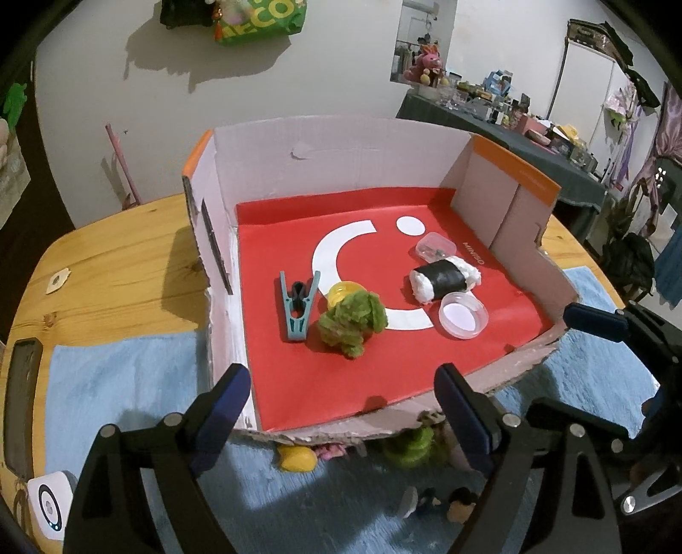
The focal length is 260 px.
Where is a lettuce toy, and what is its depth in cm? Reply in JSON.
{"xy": [358, 316], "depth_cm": 15.5}
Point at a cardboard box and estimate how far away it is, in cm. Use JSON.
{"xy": [280, 177], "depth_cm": 22.6}
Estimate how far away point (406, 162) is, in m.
0.250
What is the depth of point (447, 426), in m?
0.130
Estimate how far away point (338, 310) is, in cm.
15.9
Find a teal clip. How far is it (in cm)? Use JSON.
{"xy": [299, 302], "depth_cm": 18.7}
